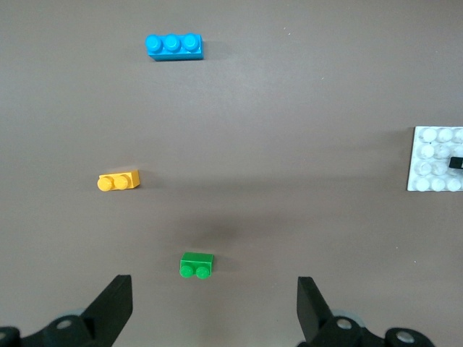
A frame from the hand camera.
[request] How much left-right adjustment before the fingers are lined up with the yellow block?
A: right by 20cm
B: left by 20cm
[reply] B: left by 20cm
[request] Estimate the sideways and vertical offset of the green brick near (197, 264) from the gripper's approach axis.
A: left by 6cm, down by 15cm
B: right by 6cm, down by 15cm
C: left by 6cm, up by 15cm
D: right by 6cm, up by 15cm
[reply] A: left by 6cm, down by 15cm
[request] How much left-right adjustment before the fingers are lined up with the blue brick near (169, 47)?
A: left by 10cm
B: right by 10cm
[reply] A: left by 10cm
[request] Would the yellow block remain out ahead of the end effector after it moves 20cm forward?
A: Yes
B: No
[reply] A: Yes
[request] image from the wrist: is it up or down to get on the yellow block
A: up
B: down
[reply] A: up
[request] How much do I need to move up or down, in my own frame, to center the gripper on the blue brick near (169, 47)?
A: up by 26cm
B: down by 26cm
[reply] A: up by 26cm
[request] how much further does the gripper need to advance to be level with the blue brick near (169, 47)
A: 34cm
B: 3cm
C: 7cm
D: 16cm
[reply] A: 34cm
